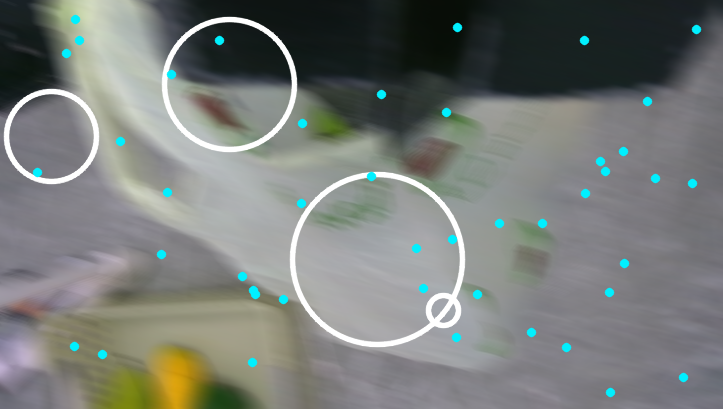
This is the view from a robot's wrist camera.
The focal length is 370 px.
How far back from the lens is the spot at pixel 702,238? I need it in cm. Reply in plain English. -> 33.6 cm.
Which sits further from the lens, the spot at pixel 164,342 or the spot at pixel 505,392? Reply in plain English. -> The farther one is the spot at pixel 164,342.
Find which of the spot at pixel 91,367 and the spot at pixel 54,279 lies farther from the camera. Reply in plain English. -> The farther one is the spot at pixel 91,367.
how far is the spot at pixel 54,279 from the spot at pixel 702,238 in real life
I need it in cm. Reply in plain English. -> roughly 61.7 cm
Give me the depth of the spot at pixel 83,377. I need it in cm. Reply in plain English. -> The depth is 44.1 cm.
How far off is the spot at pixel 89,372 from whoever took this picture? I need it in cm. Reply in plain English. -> Its depth is about 44.9 cm.
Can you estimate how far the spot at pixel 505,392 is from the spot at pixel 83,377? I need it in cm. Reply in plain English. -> approx 49.3 cm
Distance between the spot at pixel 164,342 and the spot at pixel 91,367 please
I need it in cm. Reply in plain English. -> It comes to 8.9 cm.
